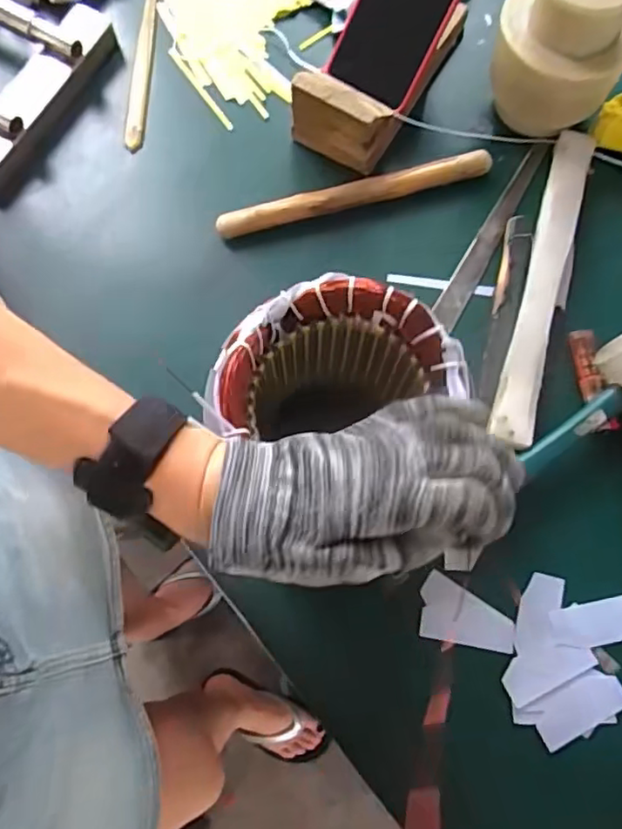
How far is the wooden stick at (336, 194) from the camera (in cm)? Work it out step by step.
Edge pixels: (216, 227), (492, 161)
Real size ~ 25.3 cm
Size in the image = sqrt((492 - 216)**2 + (227 - 161)**2) = 284 px
Focal length ~ 610 px
Distance = focal length * real size / size in the image = 610 * 25.3 / 284 = 54.3 cm
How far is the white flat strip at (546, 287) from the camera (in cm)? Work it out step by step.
Edge pixels: (574, 131), (508, 443)
Real size ~ 26.6 cm
Size in the image = sqrt((574 - 508)**2 + (443 - 131)**2) = 319 px
Distance = focal length * real size / size in the image = 610 * 26.6 / 319 = 50.9 cm
